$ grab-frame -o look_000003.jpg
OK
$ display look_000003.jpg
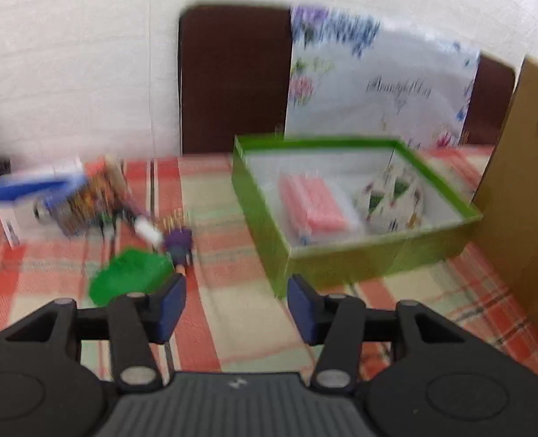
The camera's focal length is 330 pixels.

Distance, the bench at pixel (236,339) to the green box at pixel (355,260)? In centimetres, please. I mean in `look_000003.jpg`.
about 13.3 cm

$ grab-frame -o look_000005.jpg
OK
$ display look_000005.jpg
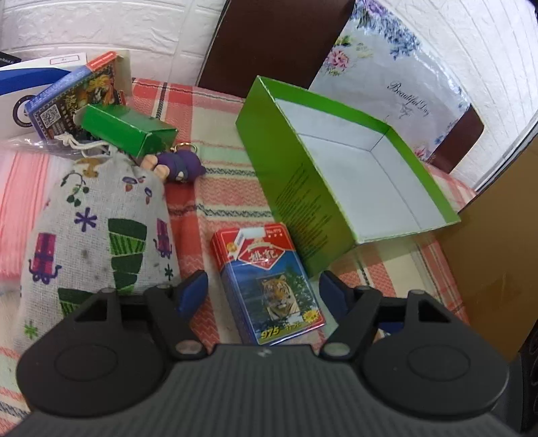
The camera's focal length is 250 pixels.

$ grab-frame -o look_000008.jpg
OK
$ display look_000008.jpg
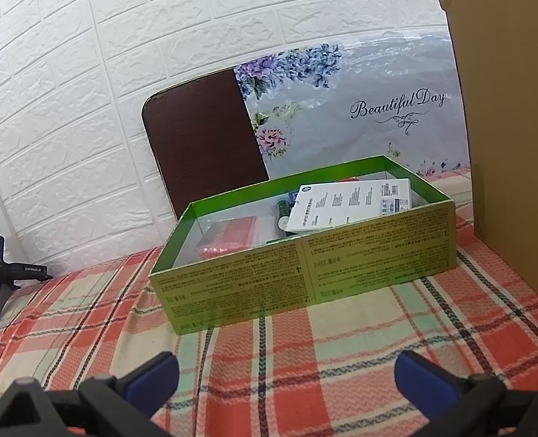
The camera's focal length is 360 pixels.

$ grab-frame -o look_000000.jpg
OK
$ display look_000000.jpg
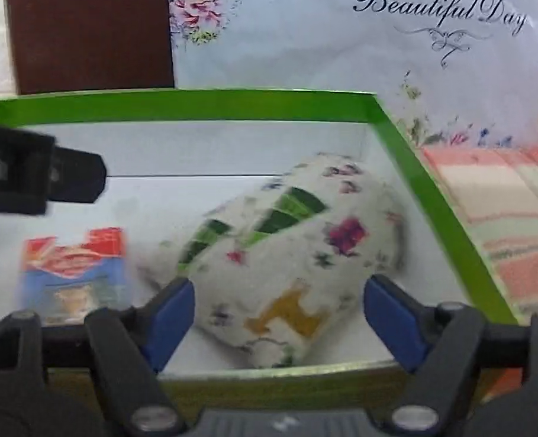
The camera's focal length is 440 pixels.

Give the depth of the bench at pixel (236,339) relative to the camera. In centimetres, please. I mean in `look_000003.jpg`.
about 27.6 cm

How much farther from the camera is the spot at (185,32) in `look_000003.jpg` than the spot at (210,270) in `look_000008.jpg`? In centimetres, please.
10.9 cm

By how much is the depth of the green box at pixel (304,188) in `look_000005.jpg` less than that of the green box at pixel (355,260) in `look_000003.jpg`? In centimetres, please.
12.4 cm

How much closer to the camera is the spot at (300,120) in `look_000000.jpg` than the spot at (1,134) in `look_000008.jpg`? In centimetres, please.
26.5 cm

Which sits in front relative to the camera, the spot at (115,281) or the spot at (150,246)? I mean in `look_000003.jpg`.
the spot at (115,281)

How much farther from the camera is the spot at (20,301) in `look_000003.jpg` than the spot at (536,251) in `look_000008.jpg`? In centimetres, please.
3.4 cm

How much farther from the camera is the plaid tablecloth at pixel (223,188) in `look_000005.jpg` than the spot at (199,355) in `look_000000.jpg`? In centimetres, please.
3.3 cm

